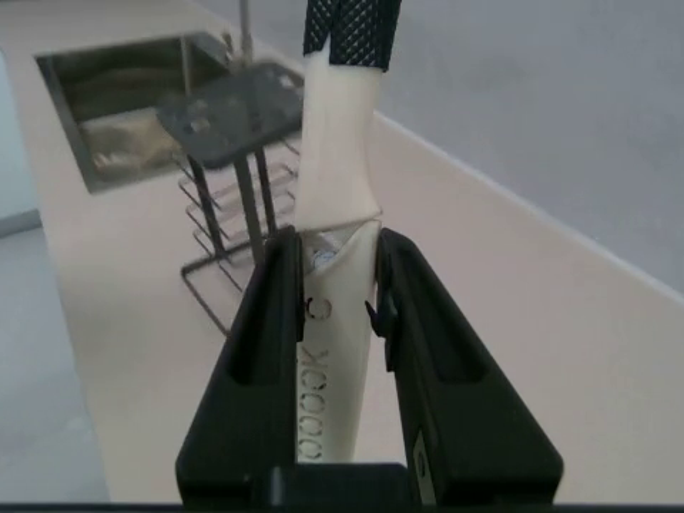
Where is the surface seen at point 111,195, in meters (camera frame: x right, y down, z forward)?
(-0.295, -0.077, 0.576)

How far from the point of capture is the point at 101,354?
396 millimetres

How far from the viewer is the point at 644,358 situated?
407 mm

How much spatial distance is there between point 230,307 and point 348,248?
1.149 feet

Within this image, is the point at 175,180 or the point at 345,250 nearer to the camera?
the point at 345,250

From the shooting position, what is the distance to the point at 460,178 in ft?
2.006

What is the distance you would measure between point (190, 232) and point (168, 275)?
0.070 m

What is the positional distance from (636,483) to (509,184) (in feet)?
1.201

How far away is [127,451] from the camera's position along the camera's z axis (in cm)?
33.5

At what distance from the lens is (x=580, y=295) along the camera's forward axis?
460 millimetres

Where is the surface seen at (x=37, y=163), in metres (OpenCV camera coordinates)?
(-0.445, -0.137, 0.648)

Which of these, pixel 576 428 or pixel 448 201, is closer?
pixel 576 428

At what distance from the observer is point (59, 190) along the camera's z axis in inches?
23.14

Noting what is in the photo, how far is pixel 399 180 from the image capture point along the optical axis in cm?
60.8

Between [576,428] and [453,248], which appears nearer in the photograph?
[576,428]

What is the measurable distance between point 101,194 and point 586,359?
1.857 ft

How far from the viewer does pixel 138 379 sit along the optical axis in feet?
1.240

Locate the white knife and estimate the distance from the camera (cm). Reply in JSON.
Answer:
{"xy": [332, 342], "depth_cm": 11.5}
